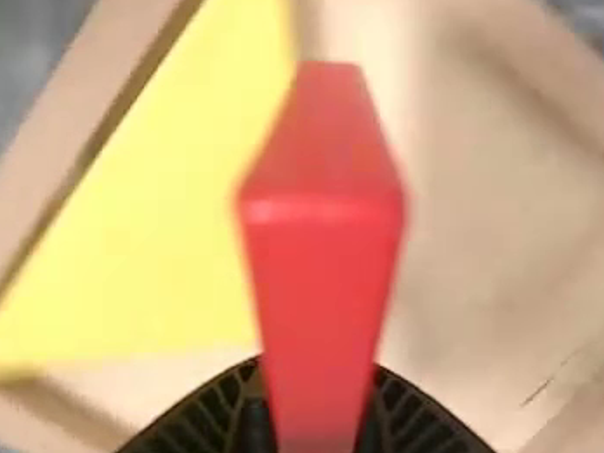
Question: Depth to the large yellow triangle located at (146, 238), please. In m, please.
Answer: 0.147 m

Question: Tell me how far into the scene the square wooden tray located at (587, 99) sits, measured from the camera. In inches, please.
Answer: 5.2 in

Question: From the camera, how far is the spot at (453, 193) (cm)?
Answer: 14.6 cm

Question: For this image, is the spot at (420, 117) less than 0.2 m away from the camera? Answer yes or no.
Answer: Yes

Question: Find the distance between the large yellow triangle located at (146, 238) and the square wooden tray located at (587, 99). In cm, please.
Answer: 8.2 cm

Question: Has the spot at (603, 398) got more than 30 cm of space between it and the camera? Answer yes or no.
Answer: No

